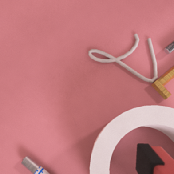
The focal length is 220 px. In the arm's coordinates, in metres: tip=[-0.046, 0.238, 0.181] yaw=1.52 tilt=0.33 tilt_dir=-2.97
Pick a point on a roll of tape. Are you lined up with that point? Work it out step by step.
Roll of tape: at (173, 126)
Where the gripper would land: (76, 144)
Gap right in the image ≈ 0.084 m
Gap up in the image ≈ 0.019 m
Image right, in the arm's axes = (cos(yaw), sin(yaw)) = (cos(1.52), sin(1.52)) = (0.051, 0.999)
Image up, in the arm's axes = (-sin(yaw), cos(yaw)) = (-0.999, 0.051)
Move = gap right · image right + gap up · image up = 0.084 · (0.051, 0.999) + 0.019 · (-0.999, 0.051) = (-0.015, 0.085) m
New position = tip + move = (-0.046, 0.238) + (-0.015, 0.085) = (-0.061, 0.323) m
Length of the move = √((-0.015)² + 0.085²) = 0.086 m
Lined up (within 0.02 m)? 0.086 ≥ 0.02, so no
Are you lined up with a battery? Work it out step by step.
Battery: at (40, 173)
Where the gripper would land: (76, 144)
Gap right in the image ≈ -0.035 m
Gap up in the image ≈ -0.029 m
Image right, in the arm's axes = (cos(yaw), sin(yaw)) = (cos(1.52), sin(1.52)) = (0.051, 0.999)
Image up, in the arm's axes = (-sin(yaw), cos(yaw)) = (-0.999, 0.051)
Move = gap right · image right + gap up · image up = -0.035 · (0.051, 0.999) + (-0.029) · (-0.999, 0.051) = (0.027, -0.036) m
New position = tip + move = (-0.046, 0.238) + (0.027, -0.036) = (-0.019, 0.202) m
Length of the move = √(0.027² + (-0.036)²) = 0.045 m
Lined up (within 0.02 m)? 0.045 ≥ 0.02, so no
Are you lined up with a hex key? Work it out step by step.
Hex key: at (170, 76)
Where the gripper would land: (76, 144)
Gap right in the image ≈ 0.097 m
Gap up in the image ≈ 0.072 m
Image right, in the arm's axes = (cos(yaw), sin(yaw)) = (cos(1.52), sin(1.52)) = (0.051, 0.999)
Image up, in the arm's axes = (-sin(yaw), cos(yaw)) = (-0.999, 0.051)
Move = gap right · image right + gap up · image up = 0.097 · (0.051, 0.999) + 0.072 · (-0.999, 0.051) = (-0.067, 0.101) m
New position = tip + move = (-0.046, 0.238) + (-0.067, 0.101) = (-0.113, 0.339) m
Length of the move = √((-0.067)² + 0.101²) = 0.121 m
Lined up (within 0.02 m)? 0.121 ≥ 0.02, so no
